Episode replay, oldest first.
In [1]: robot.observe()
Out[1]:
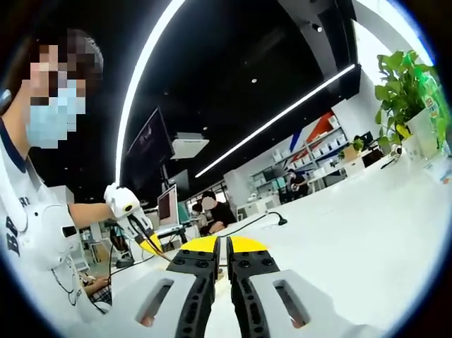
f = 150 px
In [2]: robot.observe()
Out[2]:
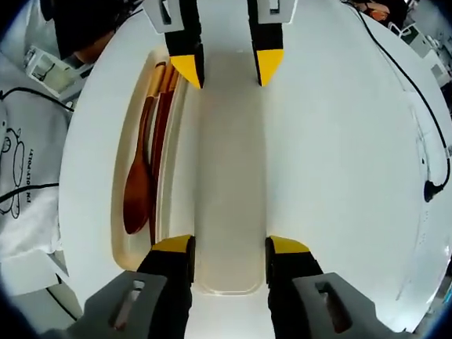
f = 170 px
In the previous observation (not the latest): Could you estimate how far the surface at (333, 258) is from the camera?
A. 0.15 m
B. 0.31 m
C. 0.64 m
A
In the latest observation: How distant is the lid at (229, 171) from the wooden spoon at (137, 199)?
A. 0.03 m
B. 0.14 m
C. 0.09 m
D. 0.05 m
C
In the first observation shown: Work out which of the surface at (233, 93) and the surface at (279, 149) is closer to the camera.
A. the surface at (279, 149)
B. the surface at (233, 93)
B
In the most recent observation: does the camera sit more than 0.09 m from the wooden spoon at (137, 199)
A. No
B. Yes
B
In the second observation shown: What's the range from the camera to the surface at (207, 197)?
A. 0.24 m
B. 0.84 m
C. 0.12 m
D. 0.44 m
C
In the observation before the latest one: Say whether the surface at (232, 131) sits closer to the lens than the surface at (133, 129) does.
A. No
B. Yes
A
